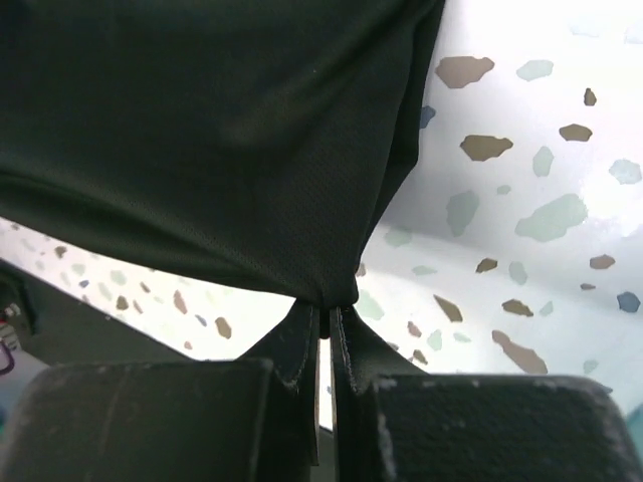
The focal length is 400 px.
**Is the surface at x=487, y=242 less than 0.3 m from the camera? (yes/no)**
Yes

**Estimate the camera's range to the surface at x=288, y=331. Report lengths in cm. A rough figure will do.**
10

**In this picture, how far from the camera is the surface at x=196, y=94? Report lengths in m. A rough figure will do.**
0.17

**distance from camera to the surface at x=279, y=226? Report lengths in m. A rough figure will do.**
0.14

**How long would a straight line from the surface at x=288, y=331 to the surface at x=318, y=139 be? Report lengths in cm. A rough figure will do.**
8

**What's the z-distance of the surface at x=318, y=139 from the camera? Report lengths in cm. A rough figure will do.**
15

